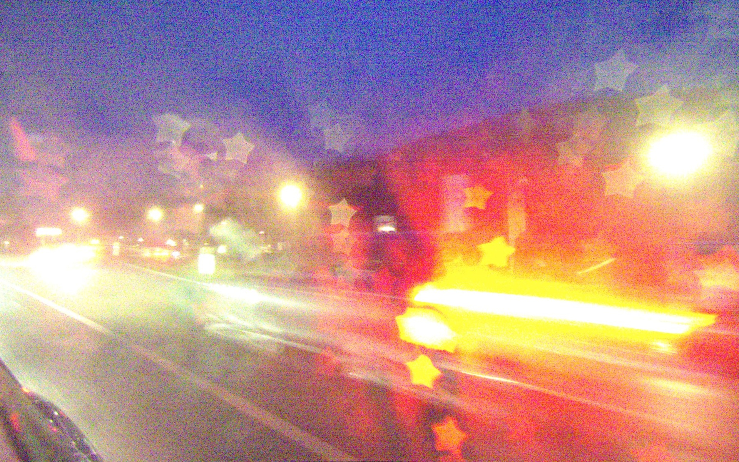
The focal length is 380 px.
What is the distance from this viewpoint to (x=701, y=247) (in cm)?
4656

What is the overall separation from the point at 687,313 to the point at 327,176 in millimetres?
46948

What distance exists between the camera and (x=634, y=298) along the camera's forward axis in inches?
90.4

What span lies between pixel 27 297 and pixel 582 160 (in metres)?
79.0

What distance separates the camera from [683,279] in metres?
2.19

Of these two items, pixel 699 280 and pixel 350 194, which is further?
pixel 350 194

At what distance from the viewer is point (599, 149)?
227ft

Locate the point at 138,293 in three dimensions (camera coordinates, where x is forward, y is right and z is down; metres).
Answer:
(10.65, -6.25, 1.72)

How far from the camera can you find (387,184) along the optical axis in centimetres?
4290

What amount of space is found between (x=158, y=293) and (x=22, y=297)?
3467 mm

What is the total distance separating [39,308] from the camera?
8661mm

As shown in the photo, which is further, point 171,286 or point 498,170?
point 498,170

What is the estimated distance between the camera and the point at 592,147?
69807 millimetres

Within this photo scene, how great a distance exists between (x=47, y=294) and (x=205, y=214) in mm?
62329

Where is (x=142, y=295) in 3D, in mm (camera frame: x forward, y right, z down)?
(10359, -5978, 1738)

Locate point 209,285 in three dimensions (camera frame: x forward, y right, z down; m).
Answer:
(12.43, -4.99, 1.77)

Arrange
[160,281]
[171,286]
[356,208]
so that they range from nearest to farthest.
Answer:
[171,286] < [160,281] < [356,208]

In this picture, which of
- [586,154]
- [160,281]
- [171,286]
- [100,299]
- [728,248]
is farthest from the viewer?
[586,154]

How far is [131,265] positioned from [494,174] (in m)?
62.2

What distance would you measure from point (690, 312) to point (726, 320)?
0.16 metres

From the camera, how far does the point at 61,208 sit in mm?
46893

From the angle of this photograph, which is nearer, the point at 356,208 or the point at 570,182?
the point at 356,208

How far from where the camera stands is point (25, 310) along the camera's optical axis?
8.41 m
